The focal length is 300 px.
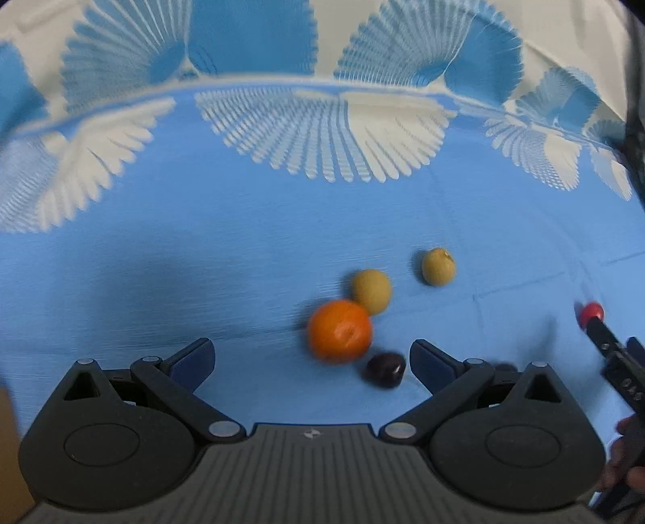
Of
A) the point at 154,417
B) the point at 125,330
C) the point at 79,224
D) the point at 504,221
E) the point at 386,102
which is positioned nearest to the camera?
the point at 154,417

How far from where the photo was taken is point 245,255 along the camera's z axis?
0.20 metres

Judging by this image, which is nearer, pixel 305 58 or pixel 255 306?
pixel 255 306

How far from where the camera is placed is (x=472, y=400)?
0.236 feet

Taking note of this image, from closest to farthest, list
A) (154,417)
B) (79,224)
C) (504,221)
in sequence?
(154,417), (79,224), (504,221)

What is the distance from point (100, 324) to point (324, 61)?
0.32 meters

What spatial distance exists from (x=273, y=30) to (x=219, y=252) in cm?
22.4

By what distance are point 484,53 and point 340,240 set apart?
32.5 centimetres

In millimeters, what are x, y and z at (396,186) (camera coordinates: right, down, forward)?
(69, -70, 241)

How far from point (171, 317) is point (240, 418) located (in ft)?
0.25

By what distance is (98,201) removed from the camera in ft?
0.65

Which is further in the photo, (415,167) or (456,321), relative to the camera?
(415,167)

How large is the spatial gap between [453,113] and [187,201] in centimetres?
31.0

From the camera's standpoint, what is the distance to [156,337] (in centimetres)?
17.0

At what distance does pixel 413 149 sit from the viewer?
0.860ft

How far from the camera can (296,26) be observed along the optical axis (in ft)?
0.73

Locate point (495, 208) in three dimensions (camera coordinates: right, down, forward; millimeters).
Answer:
(176, -59, 250)

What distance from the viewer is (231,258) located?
0.648 ft

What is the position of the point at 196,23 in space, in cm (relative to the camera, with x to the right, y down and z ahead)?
(-11.1, -22.9, 19.3)

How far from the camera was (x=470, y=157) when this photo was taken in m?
0.27

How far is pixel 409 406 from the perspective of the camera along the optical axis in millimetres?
174

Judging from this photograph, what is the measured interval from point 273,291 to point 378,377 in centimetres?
8.6
